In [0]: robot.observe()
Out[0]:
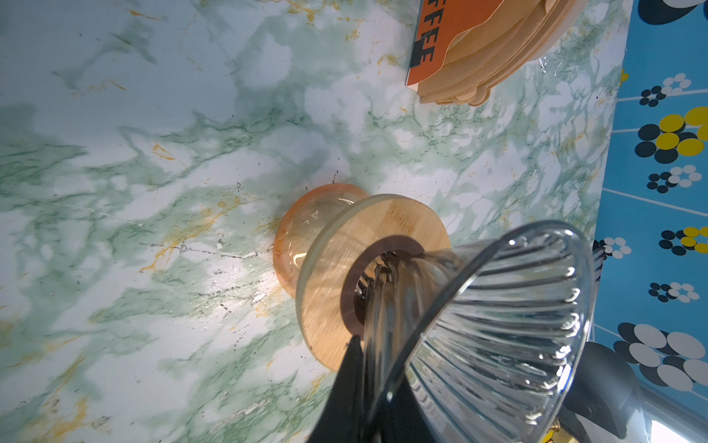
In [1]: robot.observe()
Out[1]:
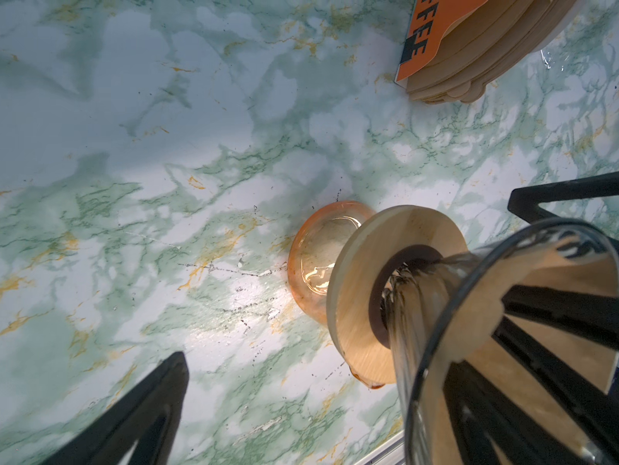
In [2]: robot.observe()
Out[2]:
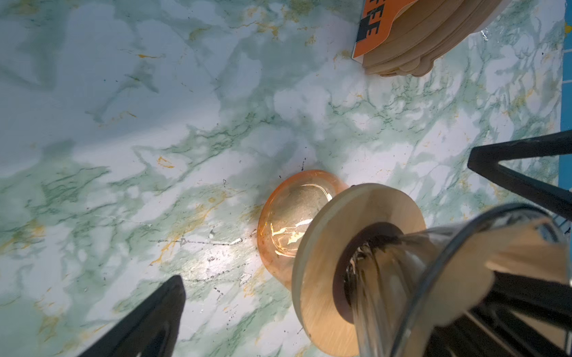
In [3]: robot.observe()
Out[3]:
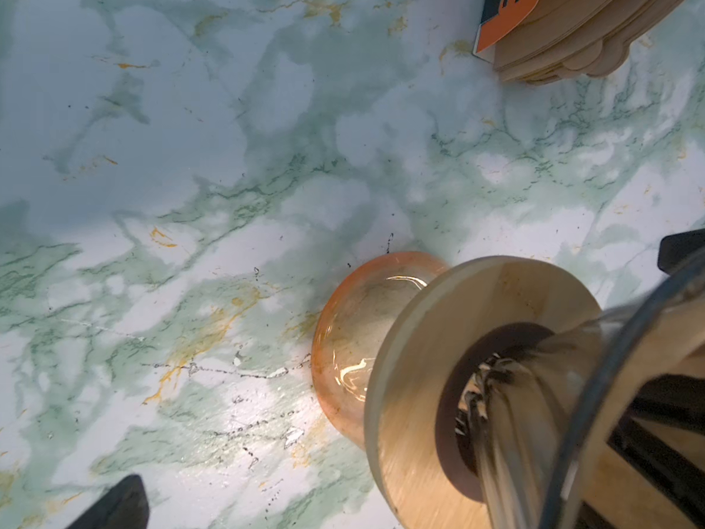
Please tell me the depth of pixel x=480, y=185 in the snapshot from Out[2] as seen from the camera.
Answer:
0.343 m
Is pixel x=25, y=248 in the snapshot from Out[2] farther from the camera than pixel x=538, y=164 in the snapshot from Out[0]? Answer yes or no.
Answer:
No
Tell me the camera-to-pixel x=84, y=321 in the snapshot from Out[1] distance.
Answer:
0.184 m
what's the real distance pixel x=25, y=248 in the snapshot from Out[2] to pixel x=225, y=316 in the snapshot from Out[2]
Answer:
0.150 m
